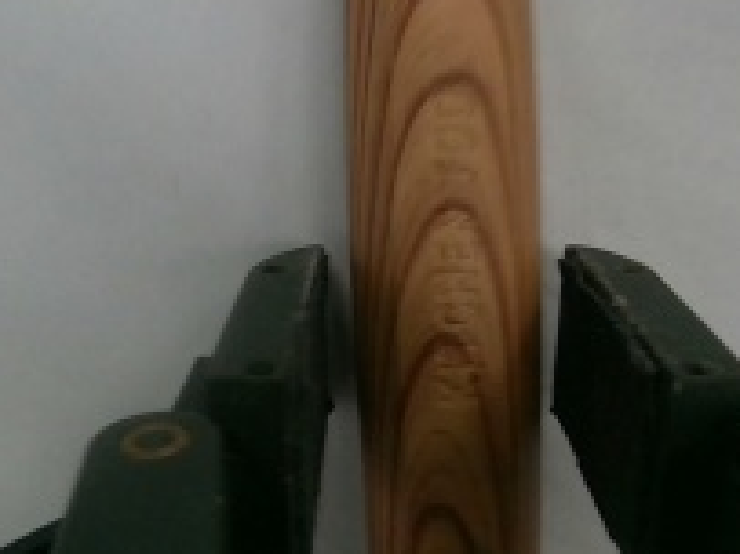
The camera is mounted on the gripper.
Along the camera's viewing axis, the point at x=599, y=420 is 81 mm out.
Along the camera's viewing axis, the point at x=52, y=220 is 107 mm out.
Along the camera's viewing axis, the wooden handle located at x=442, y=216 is 80 mm out.
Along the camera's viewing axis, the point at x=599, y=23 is 105 mm out.
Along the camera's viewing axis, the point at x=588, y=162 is 107 mm out.
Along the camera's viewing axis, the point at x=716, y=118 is 107 mm out.
